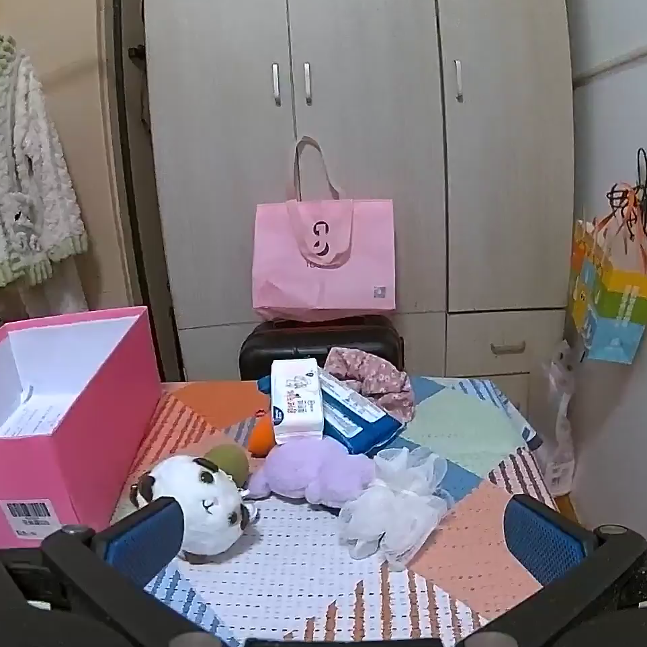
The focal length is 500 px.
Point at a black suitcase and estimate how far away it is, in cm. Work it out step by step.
Pixel: (269, 342)
Edges: (240, 352), (402, 341)
Span in the image = √((402 − 240)² + (352 − 341)²) = 162 px
True span ≈ 35.2 cm
Depth = focal length × true span / span in the image = 500 × 35.2 / 162 = 108.6 cm
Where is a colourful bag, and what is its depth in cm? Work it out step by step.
Pixel: (322, 256)
Edges: (254, 229), (393, 227)
Span in the image = √((393 − 254)² + (229 − 227)²) = 139 px
True span ≈ 30.6 cm
Depth = focal length × true span / span in the image = 500 × 30.6 / 139 = 110.1 cm
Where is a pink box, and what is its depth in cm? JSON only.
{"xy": [31, 384], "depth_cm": 55.3}
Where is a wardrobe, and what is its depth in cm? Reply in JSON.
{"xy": [415, 48], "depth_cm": 94.9}
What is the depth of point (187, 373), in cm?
129.4
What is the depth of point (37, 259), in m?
1.044
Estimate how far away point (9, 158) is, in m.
0.902
